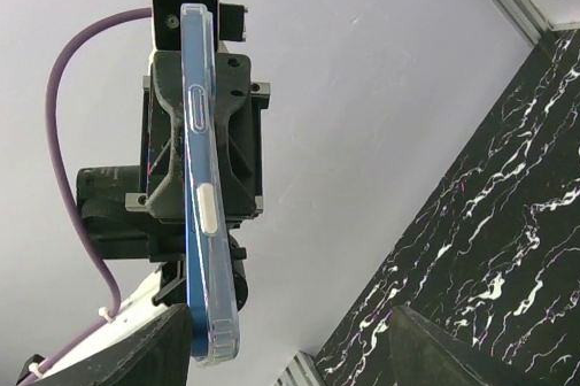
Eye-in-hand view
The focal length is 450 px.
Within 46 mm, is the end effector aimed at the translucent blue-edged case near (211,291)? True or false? true
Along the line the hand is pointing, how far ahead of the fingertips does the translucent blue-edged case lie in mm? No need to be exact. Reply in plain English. For the fingertips to be even with the translucent blue-edged case, the arm must advance 8 mm.
